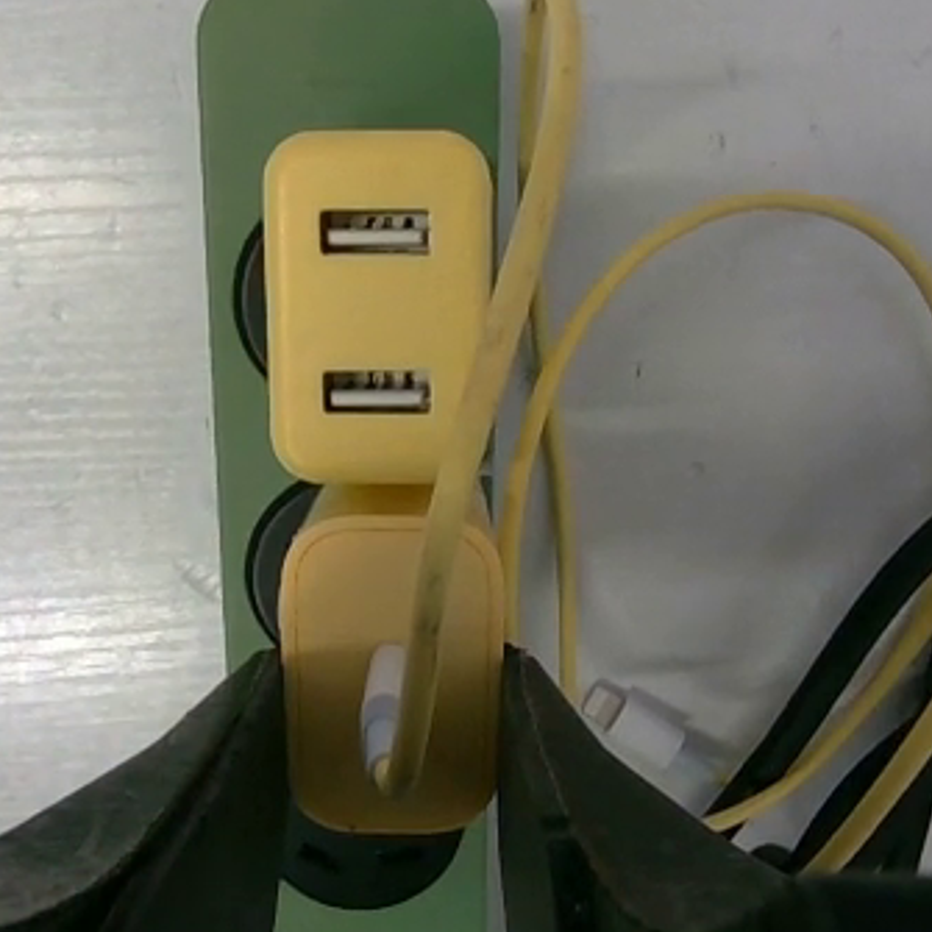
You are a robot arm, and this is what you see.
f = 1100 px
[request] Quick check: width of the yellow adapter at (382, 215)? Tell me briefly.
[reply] Around 2.4 cm across.
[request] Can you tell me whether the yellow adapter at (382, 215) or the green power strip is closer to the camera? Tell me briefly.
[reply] Pretty sure it's the yellow adapter.
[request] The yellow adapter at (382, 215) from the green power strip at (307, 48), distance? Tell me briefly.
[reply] Roughly 4.7 cm.
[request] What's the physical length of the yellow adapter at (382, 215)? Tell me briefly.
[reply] It's 3.9 cm long.
